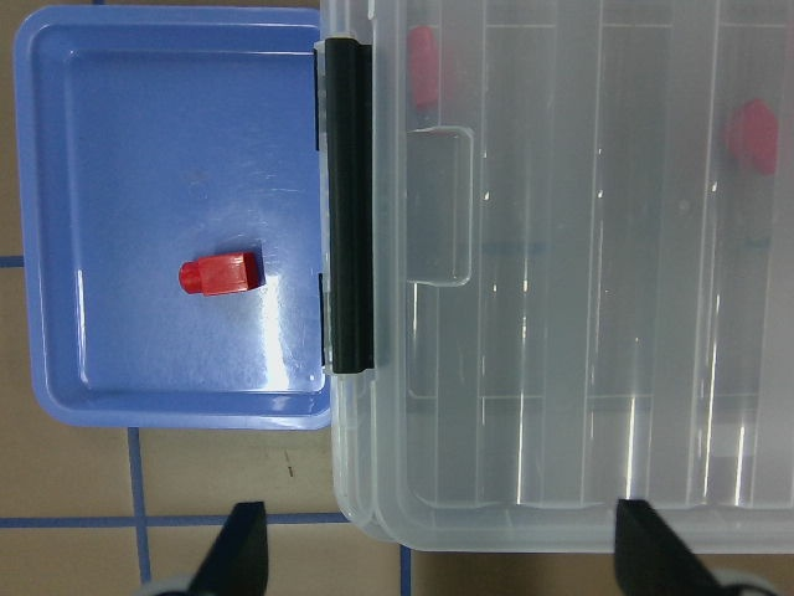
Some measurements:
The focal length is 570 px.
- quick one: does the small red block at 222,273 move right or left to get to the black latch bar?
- Right
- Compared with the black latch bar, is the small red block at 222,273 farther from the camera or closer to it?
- Farther
